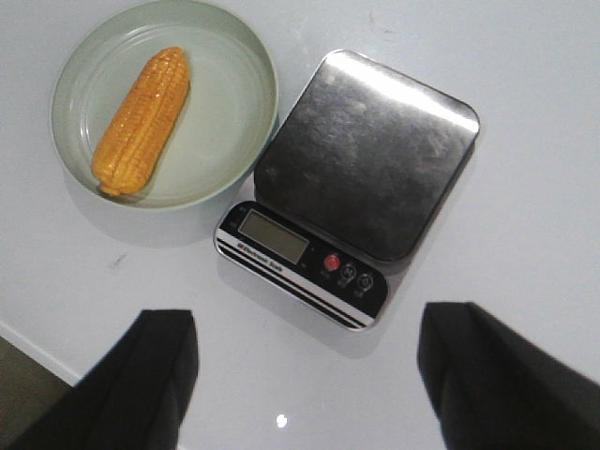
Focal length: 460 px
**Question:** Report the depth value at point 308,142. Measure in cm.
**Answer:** about 36.0 centimetres

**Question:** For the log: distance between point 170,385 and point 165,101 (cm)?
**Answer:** about 32.8 centimetres

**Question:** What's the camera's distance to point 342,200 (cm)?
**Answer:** about 34.7 centimetres

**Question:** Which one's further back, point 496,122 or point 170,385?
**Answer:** point 496,122

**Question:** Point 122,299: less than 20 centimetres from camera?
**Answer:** no

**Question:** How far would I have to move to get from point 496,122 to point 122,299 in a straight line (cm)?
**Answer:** about 34.4 centimetres

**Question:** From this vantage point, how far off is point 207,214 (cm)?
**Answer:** about 39.1 centimetres

